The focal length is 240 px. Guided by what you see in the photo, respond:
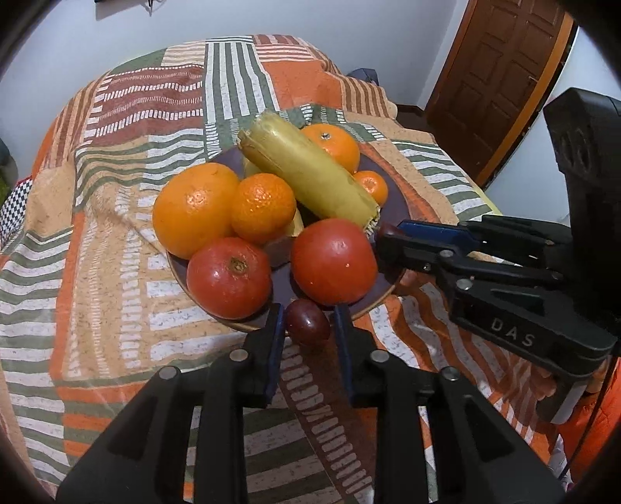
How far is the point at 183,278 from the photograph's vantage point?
13.8cm

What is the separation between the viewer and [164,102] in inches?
9.69

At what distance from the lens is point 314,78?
309 mm

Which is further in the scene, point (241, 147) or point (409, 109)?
point (409, 109)

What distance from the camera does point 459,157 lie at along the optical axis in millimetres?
1608

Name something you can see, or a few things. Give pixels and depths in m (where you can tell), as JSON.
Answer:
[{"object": "dark purple plate", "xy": [393, 202], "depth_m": 0.190}, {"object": "wooden door", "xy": [500, 78]}, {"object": "patchwork striped cloth", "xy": [117, 271], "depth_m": 0.140}, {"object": "dark red grape", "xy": [309, 324], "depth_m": 0.110}]

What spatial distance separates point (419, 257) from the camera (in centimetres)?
11.8

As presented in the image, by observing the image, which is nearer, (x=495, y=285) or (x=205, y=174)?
(x=495, y=285)

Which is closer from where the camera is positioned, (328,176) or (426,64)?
(328,176)

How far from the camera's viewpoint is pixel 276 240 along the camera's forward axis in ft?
0.446

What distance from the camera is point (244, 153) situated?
0.144 meters

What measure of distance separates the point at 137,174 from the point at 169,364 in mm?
199

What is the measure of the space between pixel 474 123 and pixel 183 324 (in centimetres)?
210.0

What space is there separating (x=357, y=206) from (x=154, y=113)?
12.01 inches

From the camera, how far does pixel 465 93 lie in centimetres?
128.0

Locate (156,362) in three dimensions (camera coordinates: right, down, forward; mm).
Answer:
(-98, 71, 115)

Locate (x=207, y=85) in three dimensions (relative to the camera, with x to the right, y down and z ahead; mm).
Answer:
(-163, -259, 283)

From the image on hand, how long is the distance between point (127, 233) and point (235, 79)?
11.28 inches
